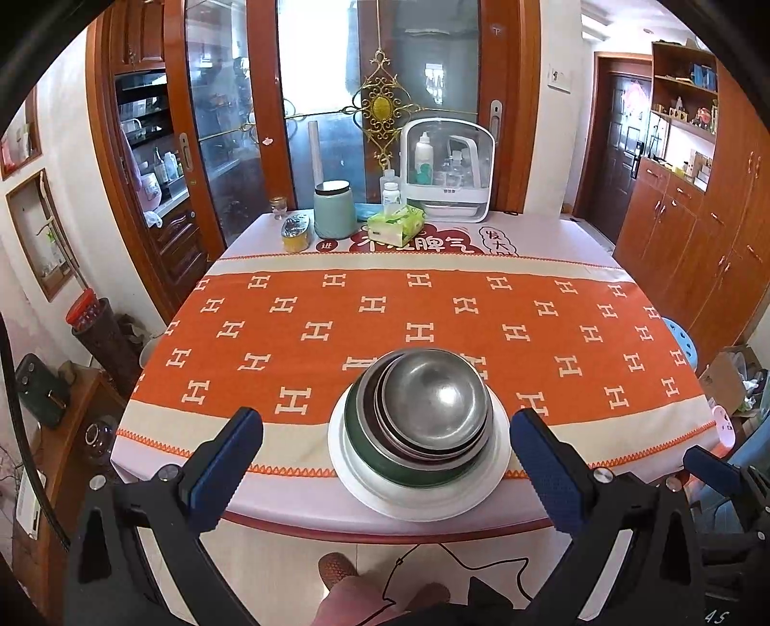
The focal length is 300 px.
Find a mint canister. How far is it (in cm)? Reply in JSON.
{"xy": [333, 210], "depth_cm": 68.7}
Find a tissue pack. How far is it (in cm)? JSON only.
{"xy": [396, 225], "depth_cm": 67.2}
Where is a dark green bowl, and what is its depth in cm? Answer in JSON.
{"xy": [385, 460], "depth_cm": 27.3}
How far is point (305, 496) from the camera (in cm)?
30.2
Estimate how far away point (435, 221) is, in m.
0.816
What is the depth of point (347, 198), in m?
0.686
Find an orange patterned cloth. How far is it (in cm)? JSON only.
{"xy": [424, 317], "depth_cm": 52.1}
